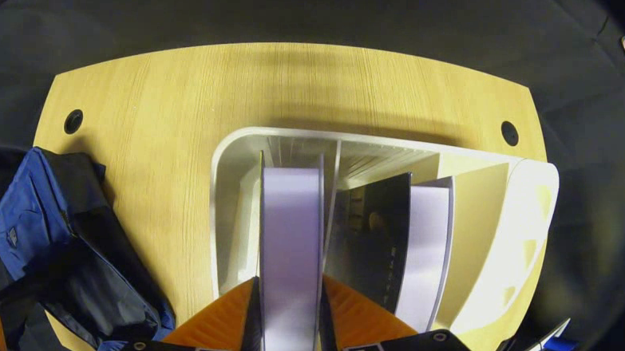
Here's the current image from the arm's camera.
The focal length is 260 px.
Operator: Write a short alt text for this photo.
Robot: Overhead view of a gripper handling a book at a white plastic holder on a wooden surface.
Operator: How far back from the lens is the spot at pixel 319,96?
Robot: Approximately 37.1 cm
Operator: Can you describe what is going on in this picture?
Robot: A gripper with orange and black fingers is at a thick book above a white plastic holder on a light wooden table, with more book-like items in the holder and a blue and black bag to the left.
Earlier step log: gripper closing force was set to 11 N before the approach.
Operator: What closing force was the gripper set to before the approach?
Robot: The gripper closing force was set to 11 N.
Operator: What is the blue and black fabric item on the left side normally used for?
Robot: It looks like a bag, which is normally used for carrying things.
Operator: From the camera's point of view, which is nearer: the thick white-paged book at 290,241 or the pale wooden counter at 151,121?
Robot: The thick white-paged book
